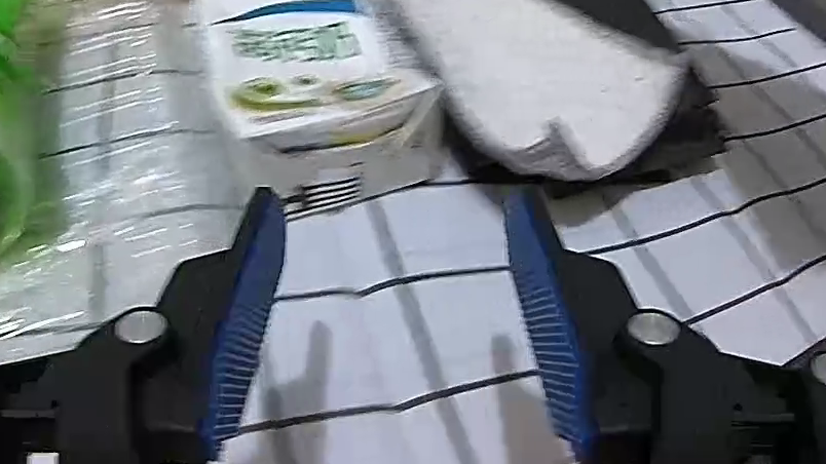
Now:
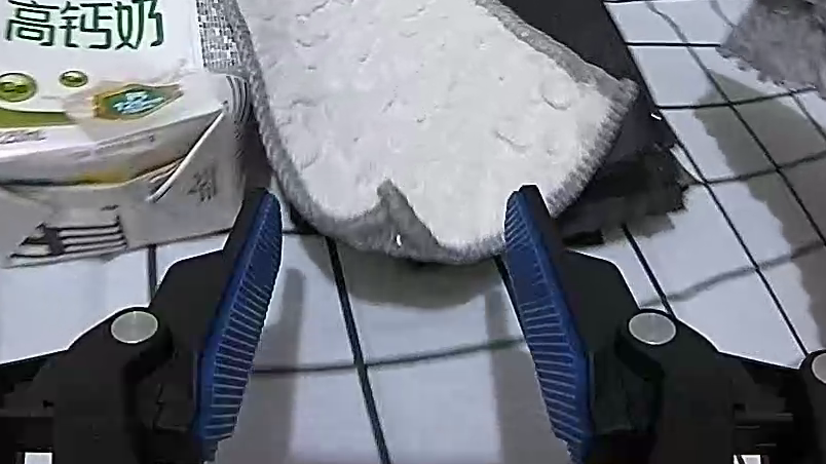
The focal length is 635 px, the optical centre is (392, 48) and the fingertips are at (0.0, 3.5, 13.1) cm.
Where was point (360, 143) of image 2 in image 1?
[511, 112]
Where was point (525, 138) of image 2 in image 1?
[619, 102]
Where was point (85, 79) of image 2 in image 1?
[313, 80]
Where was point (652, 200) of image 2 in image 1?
[706, 147]
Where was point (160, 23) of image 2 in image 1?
[353, 40]
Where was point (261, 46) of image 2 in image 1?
[433, 51]
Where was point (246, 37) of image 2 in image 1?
[422, 45]
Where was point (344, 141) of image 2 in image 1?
[501, 111]
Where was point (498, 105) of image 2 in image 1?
[597, 82]
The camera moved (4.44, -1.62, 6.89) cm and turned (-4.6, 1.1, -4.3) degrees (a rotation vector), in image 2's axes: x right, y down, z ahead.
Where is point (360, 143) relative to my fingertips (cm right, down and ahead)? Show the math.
In image 1: (511, 112)
Lens distortion: small
With the camera's turn undone = (511, 112) rotated by (4.6, -1.1, 4.3) degrees = (495, 69)
Parallax in x = 495 - 360 = 135 px
Pixels from centre = 495 - 392 = 103 px
Depth = (focal length · move right - pixels from centre · move ahead) / parallax = (635 · 4.44 - 103 · 6.89) / 135 = (2819.4 - 709.67) / 135 = 2109.73 / 135 = 15.6 cm
Right of the camera = (x - centre x) · depth / focal length = (360 - 392) · 15.6 / 635 = -0.8 cm
Down from the camera = (y - centre y) · depth / focal length = (143 - 48) · 15.6 / 635 = 2.3 cm
From the fingertips = (right, down, depth) - fingertips = (-0.8, 2.3, 15.6) - (0.0, 3.5, 13.1) = (-0.8, -1.2, 2.5) cm
Between the fingers? no
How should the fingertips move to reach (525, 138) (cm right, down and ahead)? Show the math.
In image 1: (619, 102)
Lens distortion: too large to triangulate
Depth ≈ 16.3 cm
Right of the camera = (x - centre x) · depth / focal length = (525 - 392) · 16.3 / 635 = 3.4 cm
Down from the camera = (y - centre y) · depth / focal length = (138 - 48) · 16.3 / 635 = 2.3 cm
From the fingertips = (right, down, depth) - fingertips = (3.4, 2.3, 16.3) - (0.0, 3.5, 13.1) = (3.4, -1.2, 3.2) cm
Between the fingers? no
